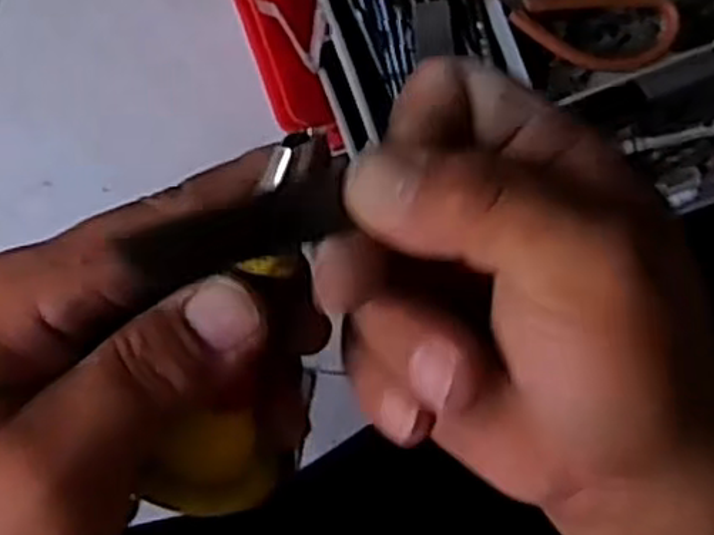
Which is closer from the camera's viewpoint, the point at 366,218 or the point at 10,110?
the point at 366,218

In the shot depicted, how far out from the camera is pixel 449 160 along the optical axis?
22.9 cm

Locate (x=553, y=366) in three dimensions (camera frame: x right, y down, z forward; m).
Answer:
(0.047, 0.023, 0.230)

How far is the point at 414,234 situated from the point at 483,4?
379 millimetres

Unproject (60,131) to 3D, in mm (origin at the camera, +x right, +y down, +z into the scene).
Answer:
(-263, -121, 810)

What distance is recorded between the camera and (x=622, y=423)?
0.232 meters

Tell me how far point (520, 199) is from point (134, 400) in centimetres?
10.1

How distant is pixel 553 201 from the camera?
221 mm

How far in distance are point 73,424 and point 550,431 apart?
0.118 meters

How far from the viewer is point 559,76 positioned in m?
0.581

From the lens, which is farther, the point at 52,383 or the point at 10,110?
the point at 10,110

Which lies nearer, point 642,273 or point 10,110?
point 642,273

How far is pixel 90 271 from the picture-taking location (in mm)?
228

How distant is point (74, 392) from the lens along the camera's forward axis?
0.708ft

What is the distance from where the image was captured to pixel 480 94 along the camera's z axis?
0.831 feet

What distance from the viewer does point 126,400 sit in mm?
216

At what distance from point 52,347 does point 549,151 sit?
13.7 cm

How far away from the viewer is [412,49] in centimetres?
55.0

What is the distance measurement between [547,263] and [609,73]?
397 mm

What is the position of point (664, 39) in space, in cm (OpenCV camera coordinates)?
(18.3, -13.7, 55.9)
